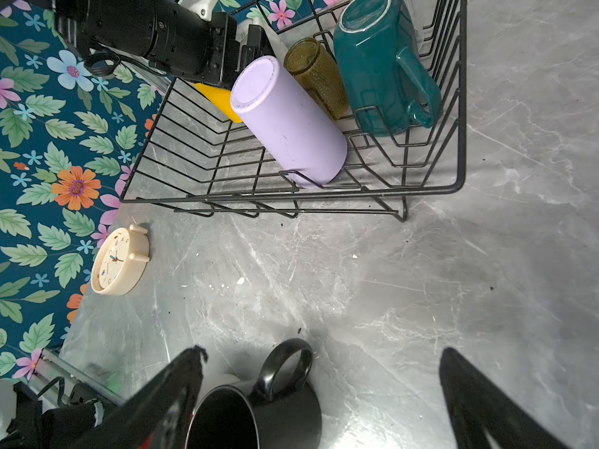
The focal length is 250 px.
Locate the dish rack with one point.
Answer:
(291, 198)

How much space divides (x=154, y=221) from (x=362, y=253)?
1.555 feet

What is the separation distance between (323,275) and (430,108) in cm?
20.3

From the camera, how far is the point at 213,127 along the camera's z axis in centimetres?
56.4

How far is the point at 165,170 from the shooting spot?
61.5cm

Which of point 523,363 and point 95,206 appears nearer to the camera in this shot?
point 523,363

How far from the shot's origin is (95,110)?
71.1 cm

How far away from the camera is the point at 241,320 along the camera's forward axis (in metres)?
0.355

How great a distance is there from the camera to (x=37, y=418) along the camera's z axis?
0.368 metres

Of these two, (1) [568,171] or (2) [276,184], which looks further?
(2) [276,184]

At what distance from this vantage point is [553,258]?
198 mm

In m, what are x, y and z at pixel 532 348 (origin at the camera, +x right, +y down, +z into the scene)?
(0.186, 0.093, 0.190)

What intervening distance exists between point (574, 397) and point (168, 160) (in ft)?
2.405

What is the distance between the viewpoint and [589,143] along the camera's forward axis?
207mm

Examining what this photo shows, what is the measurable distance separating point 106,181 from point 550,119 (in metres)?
0.927

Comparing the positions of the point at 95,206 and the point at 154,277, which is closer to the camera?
the point at 154,277

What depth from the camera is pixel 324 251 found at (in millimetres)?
319

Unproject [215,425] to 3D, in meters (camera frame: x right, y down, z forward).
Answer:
(-0.076, 0.172, 0.242)
